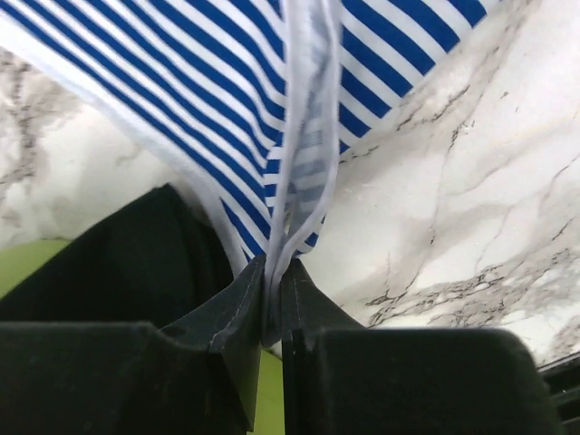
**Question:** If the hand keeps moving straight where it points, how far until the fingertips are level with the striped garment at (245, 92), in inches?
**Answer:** 2.2 inches

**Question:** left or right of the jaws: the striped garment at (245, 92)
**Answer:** left

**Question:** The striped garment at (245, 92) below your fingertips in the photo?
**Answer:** no

